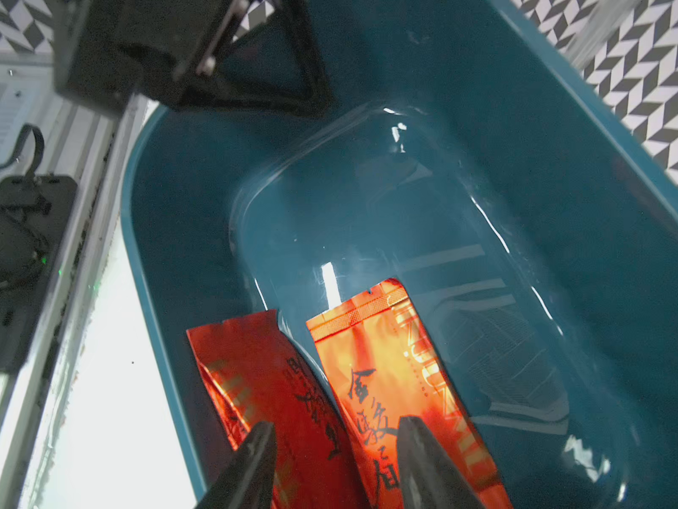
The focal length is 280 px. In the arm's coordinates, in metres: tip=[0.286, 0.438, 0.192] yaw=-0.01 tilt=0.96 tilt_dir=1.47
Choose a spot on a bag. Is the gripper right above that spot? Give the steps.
Bag: at (387, 377)
Going straight down, the gripper lands at: (309, 428)
Gap right in the image ≈ 0.036 m
Gap up in the image ≈ 0.020 m
Image right, in the arm's axes = (cos(yaw), sin(yaw)) = (cos(-0.01), sin(-0.01)) = (1.000, -0.010)
Image up, in the arm's axes = (-sin(yaw), cos(yaw)) = (0.010, 1.000)
Move = gap right × image right + gap up × image up = 0.036 × (1.000, -0.010) + 0.020 × (0.010, 1.000) = (0.036, 0.020) m
Target = tip + move = (0.286, 0.438) + (0.036, 0.020) = (0.322, 0.458) m
Distance to move = √(0.036² + 0.020²) = 0.041 m
Lined up (within 0.02 m)? 0.041 ≥ 0.02, so no
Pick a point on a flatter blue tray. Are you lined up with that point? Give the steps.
Flatter blue tray: at (468, 179)
Going straight down, the gripper lands at: (309, 428)
Gap right in the image ≈ 0.095 m
Gap up in the image ≈ 0.129 m
Image right, in the arm's axes = (cos(yaw), sin(yaw)) = (cos(-0.01), sin(-0.01)) = (1.000, -0.010)
Image up, in the arm's axes = (-sin(yaw), cos(yaw)) = (0.010, 1.000)
Move = gap right × image right + gap up × image up = 0.095 × (1.000, -0.010) + 0.129 × (0.010, 1.000) = (0.096, 0.128) m
Target = tip + move = (0.286, 0.438) + (0.096, 0.128) = (0.382, 0.566) m
Distance to move = √(0.096² + 0.128²) = 0.160 m
Lined up (within 0.02 m)? 0.160 ≥ 0.02, so no
